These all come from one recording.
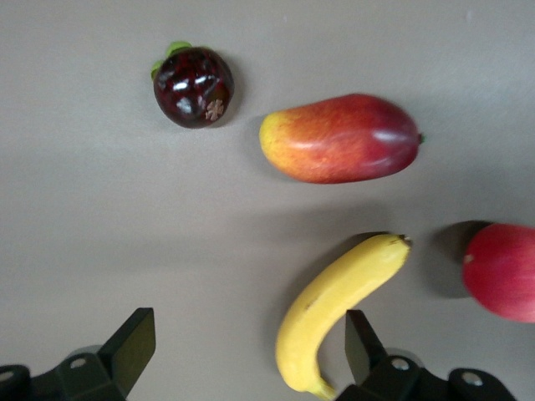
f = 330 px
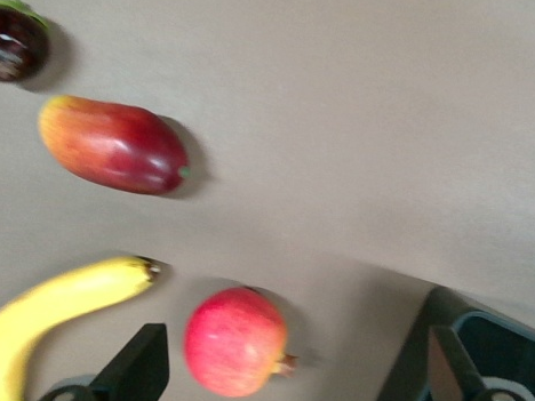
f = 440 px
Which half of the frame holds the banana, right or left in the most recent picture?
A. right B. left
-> B
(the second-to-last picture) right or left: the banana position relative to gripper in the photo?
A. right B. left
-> A
